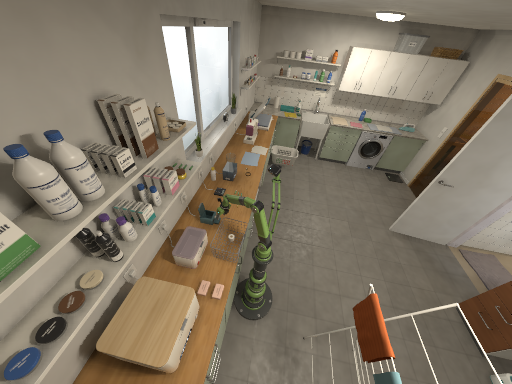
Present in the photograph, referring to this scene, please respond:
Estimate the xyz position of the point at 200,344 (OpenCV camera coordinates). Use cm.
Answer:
(-31.5, 86.6, 107.2)

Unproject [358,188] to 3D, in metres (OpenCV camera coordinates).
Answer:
(2.035, -0.069, 3.750)

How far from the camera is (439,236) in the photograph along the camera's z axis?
2796 mm

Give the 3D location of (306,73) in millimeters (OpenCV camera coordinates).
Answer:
(1026, -2407, 3835)

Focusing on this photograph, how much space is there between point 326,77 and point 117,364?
4.791m

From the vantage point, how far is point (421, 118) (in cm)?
395.6

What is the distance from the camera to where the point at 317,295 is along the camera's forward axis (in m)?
2.171

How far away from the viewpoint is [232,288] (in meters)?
1.688

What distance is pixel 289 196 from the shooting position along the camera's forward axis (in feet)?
11.120

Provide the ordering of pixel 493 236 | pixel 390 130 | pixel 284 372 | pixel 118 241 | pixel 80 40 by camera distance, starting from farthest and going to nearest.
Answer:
1. pixel 390 130
2. pixel 493 236
3. pixel 284 372
4. pixel 118 241
5. pixel 80 40

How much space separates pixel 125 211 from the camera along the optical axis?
36.98 inches

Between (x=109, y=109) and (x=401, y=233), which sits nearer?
(x=109, y=109)

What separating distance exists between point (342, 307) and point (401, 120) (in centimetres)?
405.9

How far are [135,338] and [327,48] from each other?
4674 millimetres

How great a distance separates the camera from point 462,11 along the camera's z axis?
1690 mm

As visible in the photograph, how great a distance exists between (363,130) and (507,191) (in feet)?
7.010

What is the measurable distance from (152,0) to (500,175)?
138.09 inches

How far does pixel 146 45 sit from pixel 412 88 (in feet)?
14.228

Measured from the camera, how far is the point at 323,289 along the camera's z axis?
2227 millimetres

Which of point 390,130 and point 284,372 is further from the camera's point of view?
point 390,130

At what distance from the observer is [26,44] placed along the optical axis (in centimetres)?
54.6

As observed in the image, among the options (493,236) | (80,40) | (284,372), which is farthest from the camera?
(493,236)

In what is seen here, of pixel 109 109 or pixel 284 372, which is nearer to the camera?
pixel 109 109
